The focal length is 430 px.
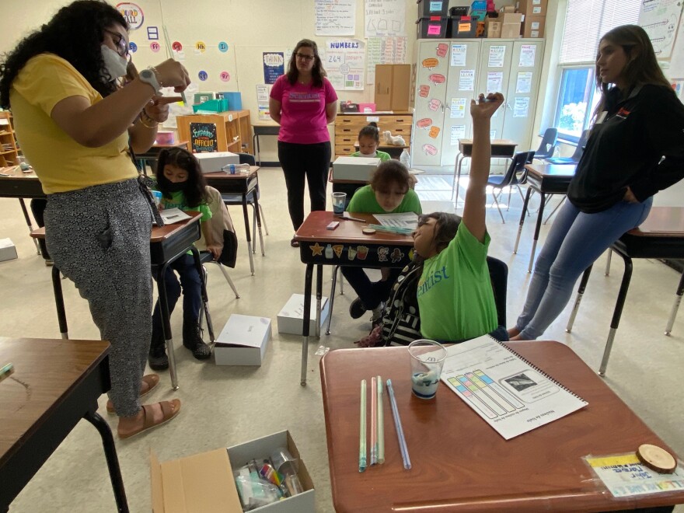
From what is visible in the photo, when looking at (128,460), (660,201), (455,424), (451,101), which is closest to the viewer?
(455,424)

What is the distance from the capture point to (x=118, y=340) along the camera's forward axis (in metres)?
1.48

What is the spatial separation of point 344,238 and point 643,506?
1275mm

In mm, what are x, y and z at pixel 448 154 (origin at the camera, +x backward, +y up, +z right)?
(-6531, 1539, 1598)

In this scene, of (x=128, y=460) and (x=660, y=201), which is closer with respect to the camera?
(x=128, y=460)

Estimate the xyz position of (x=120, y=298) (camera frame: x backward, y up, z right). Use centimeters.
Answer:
(-143, -14, -73)

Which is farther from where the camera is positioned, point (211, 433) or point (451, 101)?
point (451, 101)

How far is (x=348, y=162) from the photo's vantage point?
2787 mm

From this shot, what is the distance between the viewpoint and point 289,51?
260 inches

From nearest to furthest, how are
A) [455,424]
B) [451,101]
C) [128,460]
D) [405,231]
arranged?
1. [455,424]
2. [128,460]
3. [405,231]
4. [451,101]

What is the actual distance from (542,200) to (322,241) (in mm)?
1863

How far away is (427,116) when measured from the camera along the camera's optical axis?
631cm

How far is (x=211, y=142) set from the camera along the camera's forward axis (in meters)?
5.86

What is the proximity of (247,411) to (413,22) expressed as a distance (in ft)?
20.8

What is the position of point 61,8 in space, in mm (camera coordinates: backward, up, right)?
(-1207, 689, -780)

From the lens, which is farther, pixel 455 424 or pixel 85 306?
pixel 85 306

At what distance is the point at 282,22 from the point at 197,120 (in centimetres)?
202

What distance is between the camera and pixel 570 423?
798mm

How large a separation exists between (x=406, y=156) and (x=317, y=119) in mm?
1081

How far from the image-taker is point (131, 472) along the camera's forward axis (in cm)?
151

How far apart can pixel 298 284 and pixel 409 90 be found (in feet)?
15.3

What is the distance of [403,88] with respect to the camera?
6.51 metres

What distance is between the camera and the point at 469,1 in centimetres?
620
